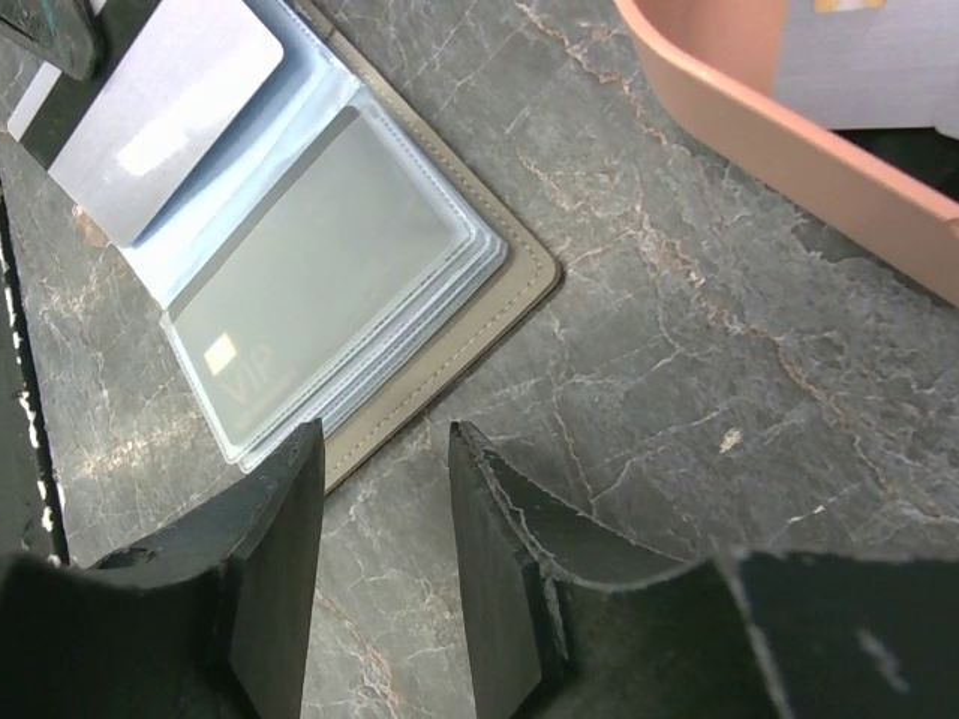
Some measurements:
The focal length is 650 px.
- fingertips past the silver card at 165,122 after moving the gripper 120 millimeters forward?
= yes
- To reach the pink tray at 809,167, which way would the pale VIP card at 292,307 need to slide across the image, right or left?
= right
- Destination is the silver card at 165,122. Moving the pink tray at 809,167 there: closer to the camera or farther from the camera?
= farther
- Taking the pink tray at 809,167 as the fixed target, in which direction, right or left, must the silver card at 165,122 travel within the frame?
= right
